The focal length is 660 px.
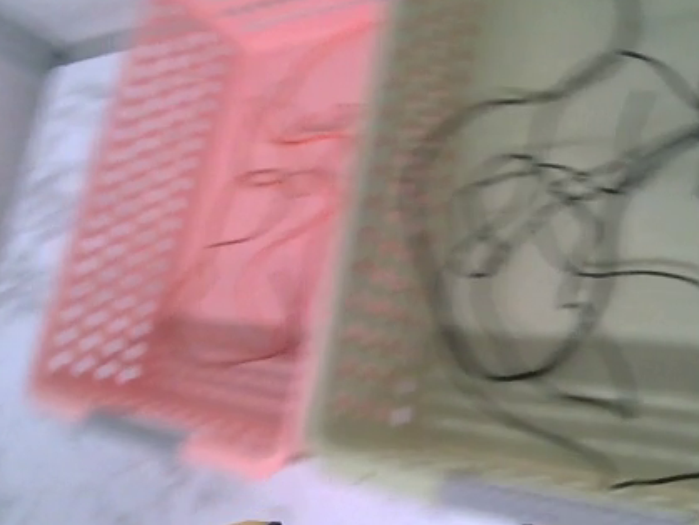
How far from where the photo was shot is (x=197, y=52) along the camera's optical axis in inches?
18.68

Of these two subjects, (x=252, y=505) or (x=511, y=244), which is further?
(x=252, y=505)

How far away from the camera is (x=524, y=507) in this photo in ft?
0.665

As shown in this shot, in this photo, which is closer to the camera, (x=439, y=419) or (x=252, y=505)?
(x=439, y=419)

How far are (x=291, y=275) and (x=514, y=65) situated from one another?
17.7cm

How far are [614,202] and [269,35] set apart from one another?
0.940 feet

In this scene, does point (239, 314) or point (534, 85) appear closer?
point (534, 85)

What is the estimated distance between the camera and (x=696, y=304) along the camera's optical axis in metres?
0.263

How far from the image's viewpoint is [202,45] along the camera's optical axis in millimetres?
478

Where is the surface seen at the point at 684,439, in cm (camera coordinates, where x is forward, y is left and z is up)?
(25.1, -13.5, -7.1)

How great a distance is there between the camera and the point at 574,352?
287mm

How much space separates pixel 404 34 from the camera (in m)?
0.314

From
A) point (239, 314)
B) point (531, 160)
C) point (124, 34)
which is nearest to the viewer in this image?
point (531, 160)

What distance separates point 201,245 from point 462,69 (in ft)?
0.715

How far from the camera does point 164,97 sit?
458 mm

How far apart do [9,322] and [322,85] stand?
36.7 cm

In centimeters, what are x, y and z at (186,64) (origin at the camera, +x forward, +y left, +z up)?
(46.9, 11.1, 13.5)

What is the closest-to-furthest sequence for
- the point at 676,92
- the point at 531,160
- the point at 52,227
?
the point at 676,92
the point at 531,160
the point at 52,227

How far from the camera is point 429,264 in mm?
329

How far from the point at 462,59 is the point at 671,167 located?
0.126 metres

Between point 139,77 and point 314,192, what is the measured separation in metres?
0.140

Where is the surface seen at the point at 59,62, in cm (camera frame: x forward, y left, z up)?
(73.4, 30.7, 21.2)

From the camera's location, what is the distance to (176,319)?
45.8cm
